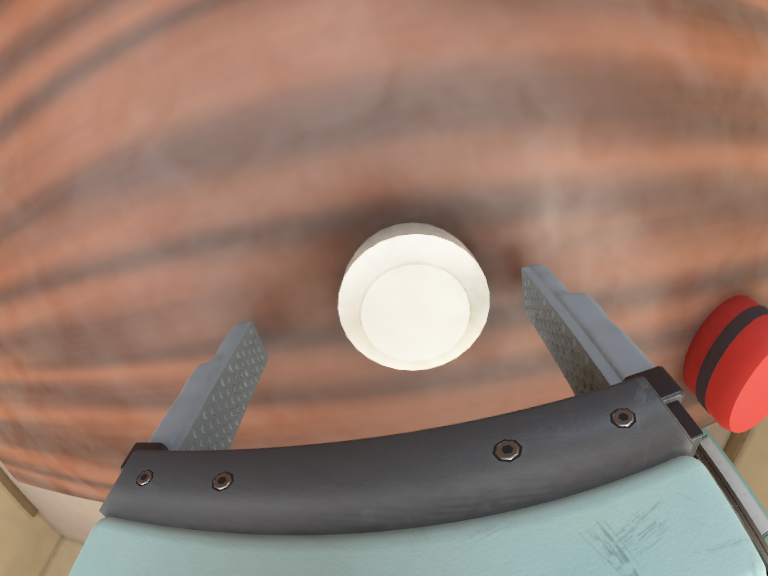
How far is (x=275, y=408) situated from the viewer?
192mm

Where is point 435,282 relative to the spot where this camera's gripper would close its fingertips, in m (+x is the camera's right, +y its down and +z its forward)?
(0.017, -0.013, -0.020)

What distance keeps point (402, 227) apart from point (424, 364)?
5.5 cm

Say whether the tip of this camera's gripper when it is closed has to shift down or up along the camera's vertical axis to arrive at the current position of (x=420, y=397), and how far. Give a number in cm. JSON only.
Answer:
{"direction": "down", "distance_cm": 4.4}

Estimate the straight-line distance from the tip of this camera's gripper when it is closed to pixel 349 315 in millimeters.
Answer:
17

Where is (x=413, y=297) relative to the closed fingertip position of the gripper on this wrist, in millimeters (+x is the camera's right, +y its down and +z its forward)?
(9, -8, -17)

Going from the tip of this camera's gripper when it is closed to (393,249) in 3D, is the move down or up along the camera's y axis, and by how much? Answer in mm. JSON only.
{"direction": "up", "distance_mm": 25}

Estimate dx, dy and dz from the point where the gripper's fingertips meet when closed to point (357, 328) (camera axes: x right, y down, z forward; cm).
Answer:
(-1.1, 0.4, -0.8)

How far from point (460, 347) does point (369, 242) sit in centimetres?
5.4

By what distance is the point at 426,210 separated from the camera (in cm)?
14.8

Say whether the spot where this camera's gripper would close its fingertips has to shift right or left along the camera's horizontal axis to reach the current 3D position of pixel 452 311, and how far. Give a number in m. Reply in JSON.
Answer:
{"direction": "right", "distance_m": 0.024}

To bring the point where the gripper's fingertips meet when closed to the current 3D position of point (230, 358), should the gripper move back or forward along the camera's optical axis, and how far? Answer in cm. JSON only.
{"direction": "back", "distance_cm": 2.3}

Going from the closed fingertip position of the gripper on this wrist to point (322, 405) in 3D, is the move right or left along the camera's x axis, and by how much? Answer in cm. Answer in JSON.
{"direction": "left", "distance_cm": 3.3}

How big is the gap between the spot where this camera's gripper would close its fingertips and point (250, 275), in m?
0.063

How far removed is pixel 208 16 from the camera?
0.375 ft

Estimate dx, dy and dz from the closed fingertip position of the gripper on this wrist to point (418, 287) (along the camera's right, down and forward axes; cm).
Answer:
(1.1, -1.2, -1.9)

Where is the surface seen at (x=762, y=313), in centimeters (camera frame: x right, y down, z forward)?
(21.2, 1.4, 13.9)

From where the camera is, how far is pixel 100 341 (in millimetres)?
178

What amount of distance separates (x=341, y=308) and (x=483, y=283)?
5.4 centimetres

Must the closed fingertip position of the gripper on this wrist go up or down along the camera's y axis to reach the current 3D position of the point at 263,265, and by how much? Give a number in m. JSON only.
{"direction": "up", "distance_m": 0.021}
